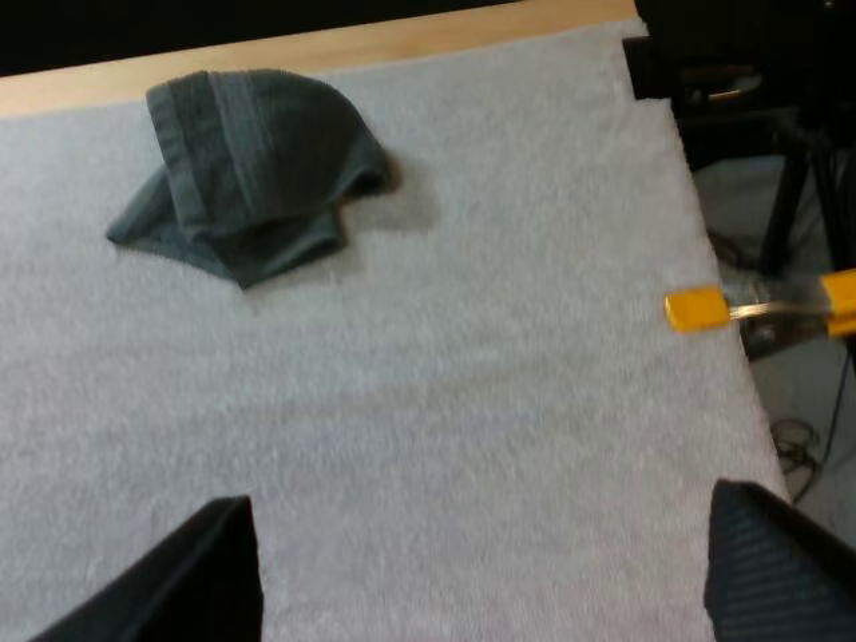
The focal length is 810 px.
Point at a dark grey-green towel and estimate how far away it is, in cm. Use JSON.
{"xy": [265, 150], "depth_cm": 53.2}
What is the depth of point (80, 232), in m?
0.604
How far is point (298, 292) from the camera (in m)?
0.543
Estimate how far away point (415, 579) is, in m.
0.426
